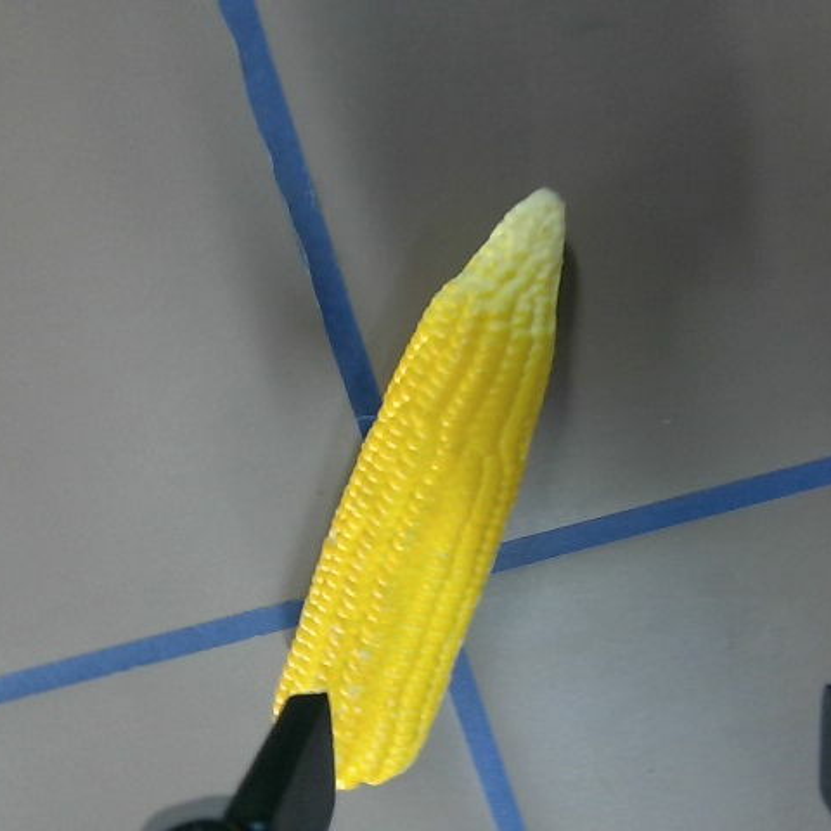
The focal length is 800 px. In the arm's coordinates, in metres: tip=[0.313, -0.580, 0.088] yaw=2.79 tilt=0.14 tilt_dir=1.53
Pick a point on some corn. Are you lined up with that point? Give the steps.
Corn: pixel (418, 528)
Where the gripper would land: (532, 510)
Gap right in the picture ≈ -0.034 m
Gap up in the picture ≈ 0.012 m, after correcting for the viewing angle (in raw pixels, the point is below the landing spot)
Picture right, in the arm's axes = (cos(yaw), sin(yaw)) = (cos(2.79), sin(2.79)) = (-0.939, 0.344)
Picture up, in the arm's axes = (-sin(yaw), cos(yaw)) = (-0.344, -0.939)
Move = gap right * picture right + gap up * picture up = -0.034 * (-0.939, 0.344) + 0.012 * (-0.344, -0.939) = (0.028, -0.023) m
Goal = tip + move = (0.313, -0.580) + (0.028, -0.023) = (0.341, -0.603) m
Distance to move = sqrt(0.028^2 + (-0.023)^2) = 0.036 m
Lined up (within 0.02 m)? 0.036 >= 0.02, so no
